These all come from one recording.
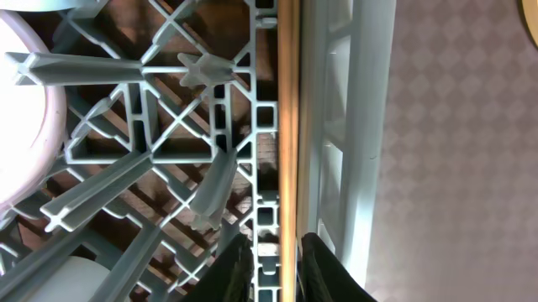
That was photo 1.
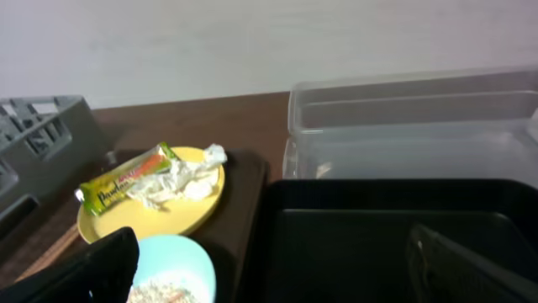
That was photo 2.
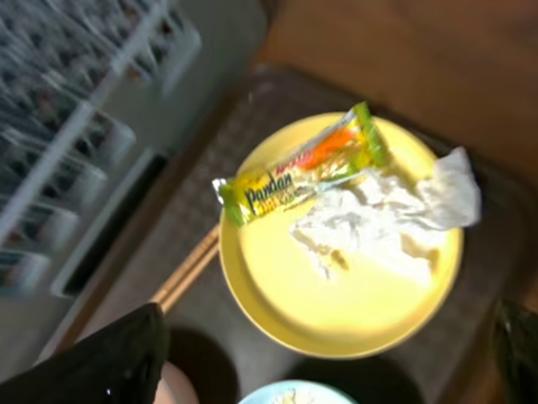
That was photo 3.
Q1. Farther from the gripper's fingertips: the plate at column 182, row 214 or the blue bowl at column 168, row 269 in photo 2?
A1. The plate

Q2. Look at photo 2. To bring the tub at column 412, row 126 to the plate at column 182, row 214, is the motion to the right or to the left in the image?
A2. Left

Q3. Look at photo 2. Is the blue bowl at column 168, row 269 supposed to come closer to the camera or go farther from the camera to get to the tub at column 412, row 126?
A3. Farther

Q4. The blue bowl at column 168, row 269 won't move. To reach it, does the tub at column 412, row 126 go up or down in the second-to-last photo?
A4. Down

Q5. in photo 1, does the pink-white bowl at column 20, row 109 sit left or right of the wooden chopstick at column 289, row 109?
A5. Left

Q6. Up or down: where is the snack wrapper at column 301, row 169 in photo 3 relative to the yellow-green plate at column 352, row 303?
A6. Up

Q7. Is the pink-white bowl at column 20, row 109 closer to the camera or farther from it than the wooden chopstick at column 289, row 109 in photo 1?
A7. Closer

